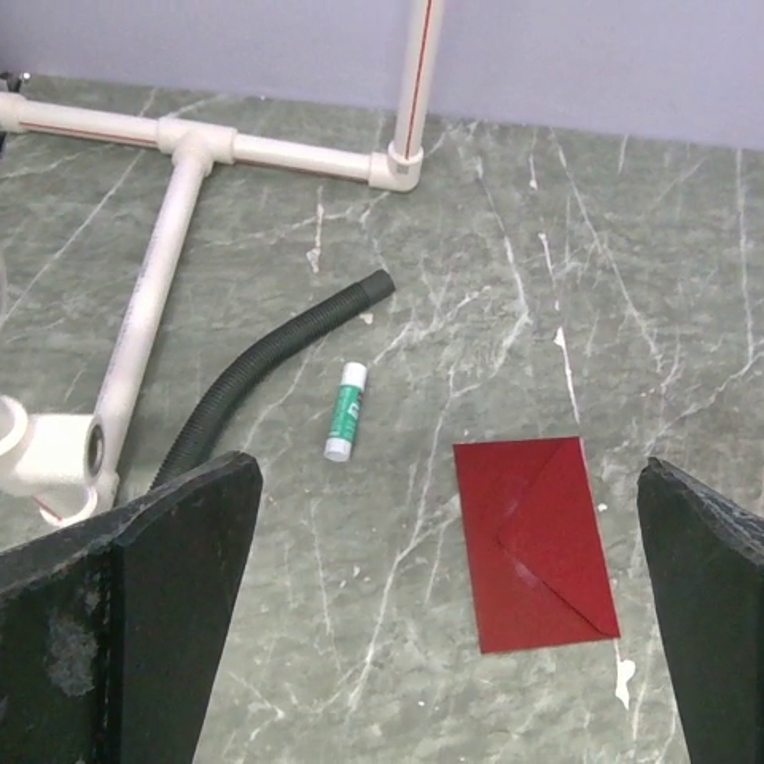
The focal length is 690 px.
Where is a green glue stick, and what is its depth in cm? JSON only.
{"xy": [352, 374], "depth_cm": 56.1}
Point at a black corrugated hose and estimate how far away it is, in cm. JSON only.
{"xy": [349, 303], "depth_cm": 59.1}
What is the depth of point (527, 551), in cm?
53.5
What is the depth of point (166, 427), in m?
0.52
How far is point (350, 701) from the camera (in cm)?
46.2
